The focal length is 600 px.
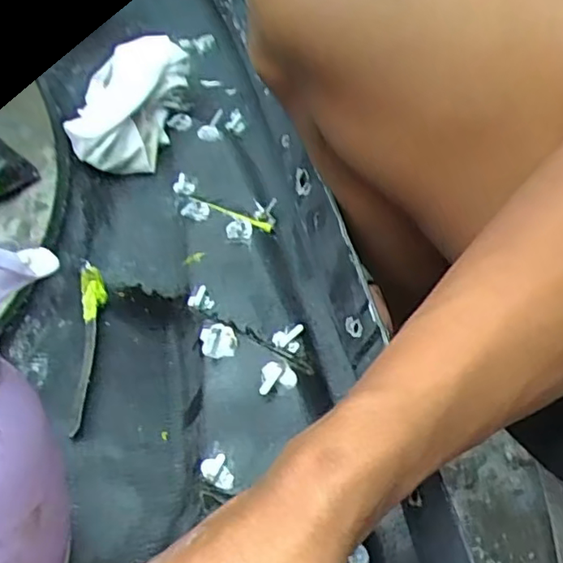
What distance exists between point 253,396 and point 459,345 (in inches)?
6.13

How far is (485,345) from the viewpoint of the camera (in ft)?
0.760

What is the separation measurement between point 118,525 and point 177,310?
0.159 m

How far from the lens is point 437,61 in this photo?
29.7 centimetres

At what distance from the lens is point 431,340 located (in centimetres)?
24.0

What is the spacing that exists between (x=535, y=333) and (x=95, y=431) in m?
0.256

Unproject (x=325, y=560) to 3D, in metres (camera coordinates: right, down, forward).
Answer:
(0.015, 0.096, 0.208)

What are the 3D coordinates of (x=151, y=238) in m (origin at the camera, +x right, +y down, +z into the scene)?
(-0.107, -0.036, 0.494)

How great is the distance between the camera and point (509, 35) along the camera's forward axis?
0.985ft

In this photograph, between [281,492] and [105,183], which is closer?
[281,492]

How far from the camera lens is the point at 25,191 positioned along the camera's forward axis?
81.6cm

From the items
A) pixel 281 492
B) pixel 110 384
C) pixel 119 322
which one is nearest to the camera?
pixel 281 492

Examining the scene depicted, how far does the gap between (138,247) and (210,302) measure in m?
0.095

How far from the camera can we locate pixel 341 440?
221 mm

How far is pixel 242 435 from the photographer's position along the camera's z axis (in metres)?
0.344

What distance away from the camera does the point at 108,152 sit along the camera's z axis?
1.764 feet

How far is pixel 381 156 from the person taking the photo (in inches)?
13.04

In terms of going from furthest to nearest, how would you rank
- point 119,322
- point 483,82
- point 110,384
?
point 119,322 > point 110,384 > point 483,82

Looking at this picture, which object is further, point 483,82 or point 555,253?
point 483,82

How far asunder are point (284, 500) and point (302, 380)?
0.153m

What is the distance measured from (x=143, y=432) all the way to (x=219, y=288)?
12.1 cm

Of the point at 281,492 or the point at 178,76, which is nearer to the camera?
the point at 281,492

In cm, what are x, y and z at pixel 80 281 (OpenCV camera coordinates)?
(-14.9, 0.0, 44.8)
